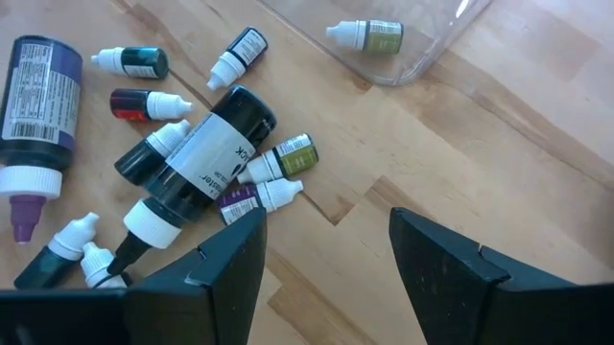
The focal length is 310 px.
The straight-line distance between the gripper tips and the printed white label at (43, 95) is 18.7 cm.
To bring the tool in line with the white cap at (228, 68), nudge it left.
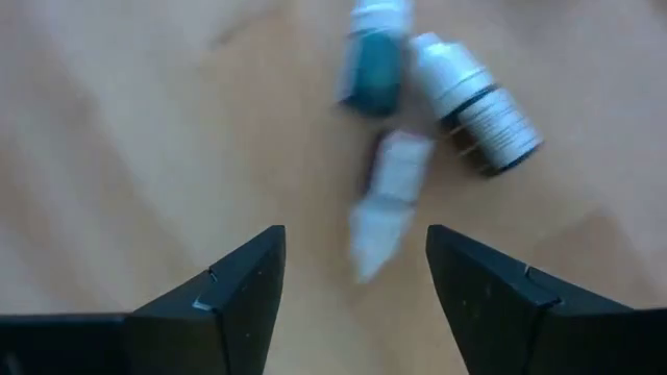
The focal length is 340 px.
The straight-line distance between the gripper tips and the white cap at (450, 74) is 5.9 cm.
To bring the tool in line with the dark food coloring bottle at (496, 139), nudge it right.
